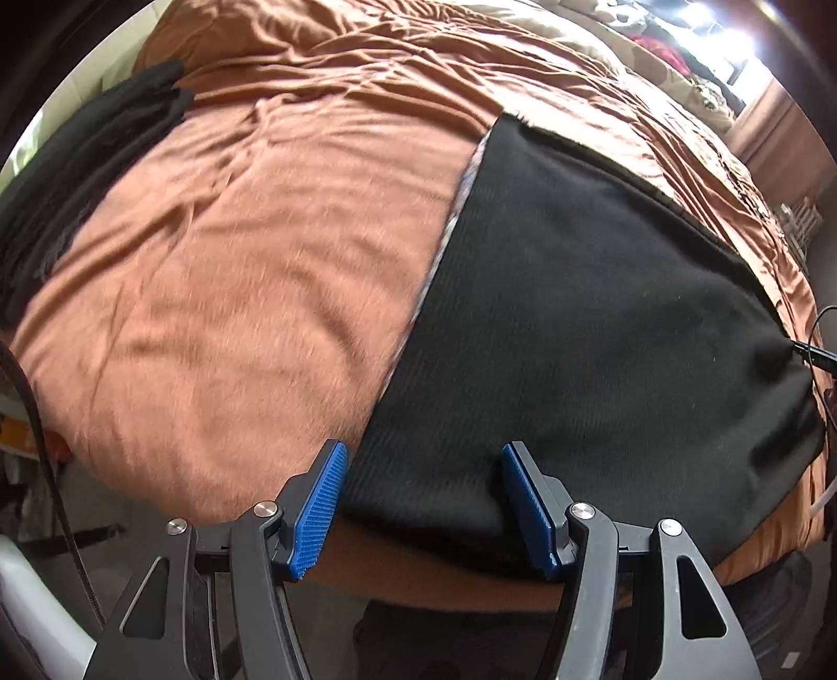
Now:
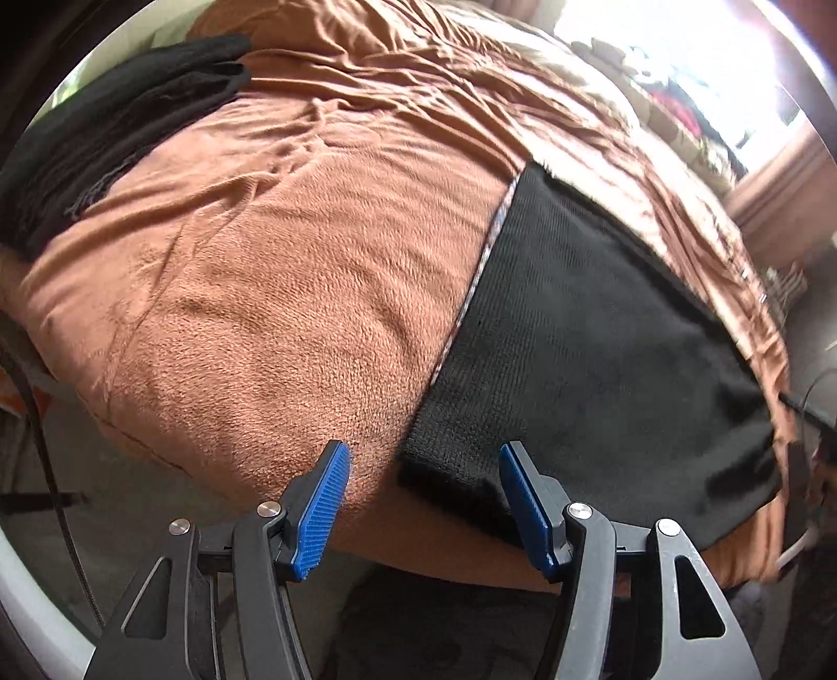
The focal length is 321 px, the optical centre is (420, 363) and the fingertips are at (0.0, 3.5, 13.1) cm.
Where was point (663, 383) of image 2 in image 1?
[681, 346]
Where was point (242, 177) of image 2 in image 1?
[181, 202]
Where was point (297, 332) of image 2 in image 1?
[234, 358]
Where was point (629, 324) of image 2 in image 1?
[635, 282]
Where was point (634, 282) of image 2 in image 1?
[639, 231]
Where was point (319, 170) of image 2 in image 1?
[259, 174]
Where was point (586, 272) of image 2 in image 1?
[578, 227]
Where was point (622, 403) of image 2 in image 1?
[632, 378]
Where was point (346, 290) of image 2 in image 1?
[283, 300]
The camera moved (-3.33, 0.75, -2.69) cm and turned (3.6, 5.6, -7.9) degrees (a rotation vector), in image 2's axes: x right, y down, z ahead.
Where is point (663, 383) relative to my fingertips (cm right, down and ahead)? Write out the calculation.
Same point in image 1: (681, 346)
Lens distortion: too large to triangulate
Depth by eye ~ 19.9 cm
Right of the camera ~ 19.0 cm
Down from the camera ~ 1.6 cm
From the fingertips = (right, down, depth) - fingertips = (19.0, 1.6, 19.9) - (0.0, 3.5, 13.1) = (19.0, -1.9, 6.8) cm
Is that point where the fingertips would close? no
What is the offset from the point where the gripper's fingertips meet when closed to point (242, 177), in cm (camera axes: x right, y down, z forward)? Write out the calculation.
Same point in image 1: (181, 202)
Lens distortion: too large to triangulate
Depth by eye ~ 15.4 cm
Right of the camera ~ -11.1 cm
Down from the camera ~ -11.6 cm
From the fingertips = (right, down, depth) - fingertips = (-11.1, -11.6, 15.4) - (0.0, 3.5, 13.1) = (-11.1, -15.1, 2.3) cm
Is that point where the fingertips would close? no
